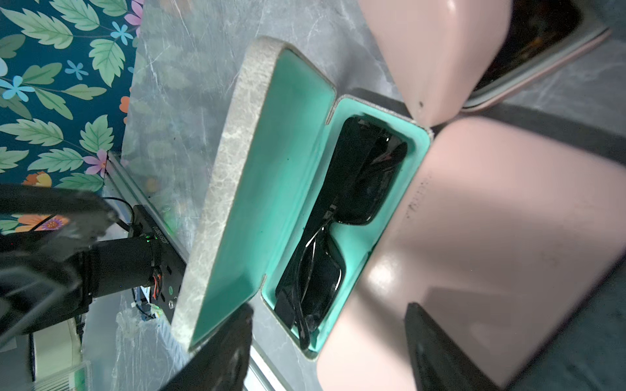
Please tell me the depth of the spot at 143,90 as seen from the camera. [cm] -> I'd estimate 37.5 centimetres.
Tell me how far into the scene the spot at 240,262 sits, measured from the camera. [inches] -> 5.0 inches from the camera.
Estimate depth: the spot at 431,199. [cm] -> Roughly 9.6 centimetres.
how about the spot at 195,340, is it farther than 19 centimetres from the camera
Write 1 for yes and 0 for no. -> 0
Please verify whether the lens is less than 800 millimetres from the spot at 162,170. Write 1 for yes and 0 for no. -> 1
